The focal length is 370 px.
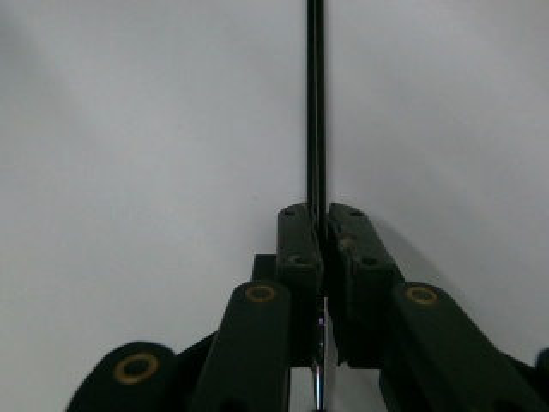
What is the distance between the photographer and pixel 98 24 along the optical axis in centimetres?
13.4

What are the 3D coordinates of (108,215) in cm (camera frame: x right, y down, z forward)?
(-5.3, 0.3, 11.9)

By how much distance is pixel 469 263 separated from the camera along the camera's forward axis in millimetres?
101

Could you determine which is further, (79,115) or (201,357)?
(79,115)

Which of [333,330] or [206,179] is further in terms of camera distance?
[206,179]

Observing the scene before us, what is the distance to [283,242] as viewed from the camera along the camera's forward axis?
8.0 cm

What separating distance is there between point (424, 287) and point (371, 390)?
0.03 meters

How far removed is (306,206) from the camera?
102 millimetres

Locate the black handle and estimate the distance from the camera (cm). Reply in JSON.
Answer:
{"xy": [316, 103], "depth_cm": 11.6}

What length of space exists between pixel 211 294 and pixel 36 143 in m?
0.08

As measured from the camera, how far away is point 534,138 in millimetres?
105

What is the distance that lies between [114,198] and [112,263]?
0.02 m

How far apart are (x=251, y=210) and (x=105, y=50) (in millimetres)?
79

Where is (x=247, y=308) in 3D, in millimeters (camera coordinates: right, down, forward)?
(-5, 18, 65)

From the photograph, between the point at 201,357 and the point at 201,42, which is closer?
the point at 201,357

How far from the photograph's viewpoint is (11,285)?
0.12 meters

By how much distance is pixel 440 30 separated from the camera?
0.12 m

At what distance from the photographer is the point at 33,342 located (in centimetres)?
11.4
